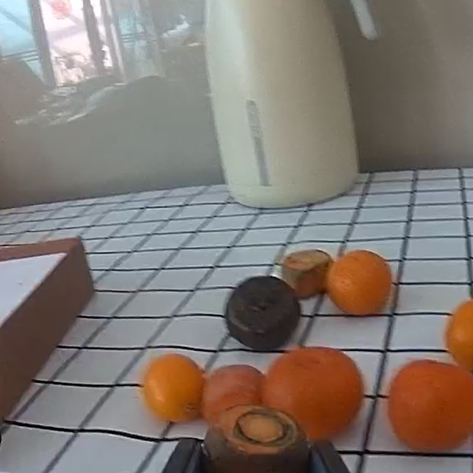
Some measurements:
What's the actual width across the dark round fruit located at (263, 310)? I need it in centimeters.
4 centimeters
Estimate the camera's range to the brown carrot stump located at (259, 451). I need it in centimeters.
13 centimeters
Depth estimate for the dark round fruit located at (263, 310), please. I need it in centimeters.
32 centimeters
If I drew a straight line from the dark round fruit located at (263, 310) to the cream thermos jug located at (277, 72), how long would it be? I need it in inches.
11 inches
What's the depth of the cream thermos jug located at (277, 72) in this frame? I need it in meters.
0.50 meters
